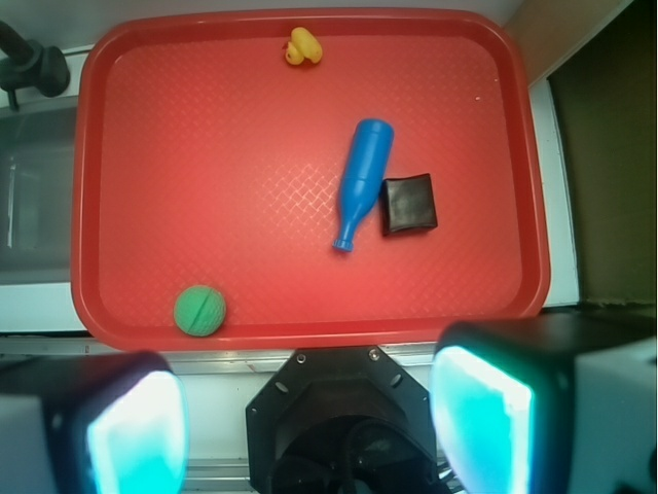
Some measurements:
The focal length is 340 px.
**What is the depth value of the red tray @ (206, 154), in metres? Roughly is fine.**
0.30m

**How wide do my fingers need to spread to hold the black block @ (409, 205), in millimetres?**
44mm

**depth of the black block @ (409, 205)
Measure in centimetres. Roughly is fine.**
28cm

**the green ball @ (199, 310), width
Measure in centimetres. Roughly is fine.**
4cm

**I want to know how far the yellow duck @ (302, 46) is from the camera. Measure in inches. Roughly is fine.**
12in

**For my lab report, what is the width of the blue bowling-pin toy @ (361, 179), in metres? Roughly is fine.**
0.03m

